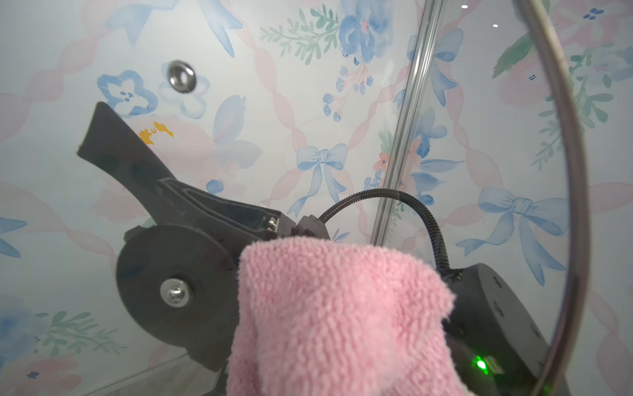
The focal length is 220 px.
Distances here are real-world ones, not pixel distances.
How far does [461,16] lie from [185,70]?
23.66 inches

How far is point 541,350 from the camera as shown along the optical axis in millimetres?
94

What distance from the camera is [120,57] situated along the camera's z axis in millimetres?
298

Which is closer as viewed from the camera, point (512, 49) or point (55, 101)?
point (55, 101)

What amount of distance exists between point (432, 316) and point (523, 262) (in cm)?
56.8

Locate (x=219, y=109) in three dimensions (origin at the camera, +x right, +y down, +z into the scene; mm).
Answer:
(-160, -150, 382)

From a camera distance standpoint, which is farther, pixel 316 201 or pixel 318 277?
pixel 316 201

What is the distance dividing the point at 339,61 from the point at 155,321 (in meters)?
0.519

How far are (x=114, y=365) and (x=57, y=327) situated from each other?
0.402 ft

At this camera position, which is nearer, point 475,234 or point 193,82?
point 193,82

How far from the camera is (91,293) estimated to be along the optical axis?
0.358 metres

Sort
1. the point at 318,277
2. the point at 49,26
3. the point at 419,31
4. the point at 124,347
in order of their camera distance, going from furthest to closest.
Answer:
the point at 419,31, the point at 124,347, the point at 49,26, the point at 318,277

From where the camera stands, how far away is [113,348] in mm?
400

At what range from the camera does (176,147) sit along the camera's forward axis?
0.364m

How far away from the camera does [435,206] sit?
592mm

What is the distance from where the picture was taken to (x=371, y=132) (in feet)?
1.948

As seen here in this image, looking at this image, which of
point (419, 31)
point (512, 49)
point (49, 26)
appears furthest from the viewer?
point (419, 31)

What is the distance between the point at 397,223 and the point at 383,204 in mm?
69

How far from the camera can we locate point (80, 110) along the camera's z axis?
0.292 m

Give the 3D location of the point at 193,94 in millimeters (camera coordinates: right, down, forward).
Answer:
(-190, -162, 356)

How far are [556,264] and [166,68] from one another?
73.7cm

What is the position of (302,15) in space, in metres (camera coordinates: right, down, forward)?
(-0.017, -0.322, 0.409)

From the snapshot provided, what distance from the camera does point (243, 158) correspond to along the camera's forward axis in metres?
0.430
